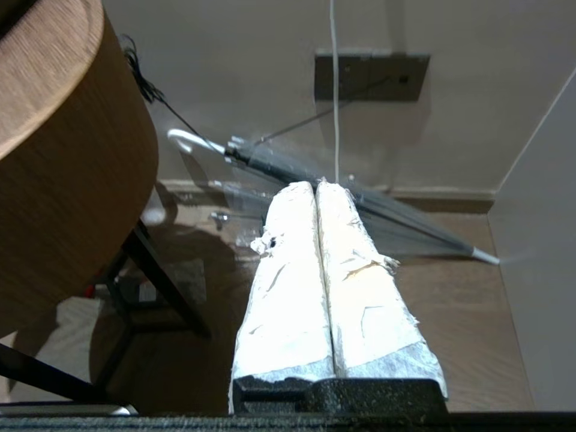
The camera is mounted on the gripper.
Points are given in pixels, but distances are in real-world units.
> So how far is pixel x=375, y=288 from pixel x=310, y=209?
0.031 m
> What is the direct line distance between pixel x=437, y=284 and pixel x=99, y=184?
0.706 m
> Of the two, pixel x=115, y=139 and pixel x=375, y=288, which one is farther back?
Pixel x=115, y=139
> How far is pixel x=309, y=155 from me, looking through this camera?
0.792 m
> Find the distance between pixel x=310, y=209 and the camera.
0.103 m
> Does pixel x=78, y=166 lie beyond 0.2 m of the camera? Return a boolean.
True
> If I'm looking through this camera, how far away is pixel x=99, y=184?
0.331 m
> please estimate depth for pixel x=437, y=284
0.819 m
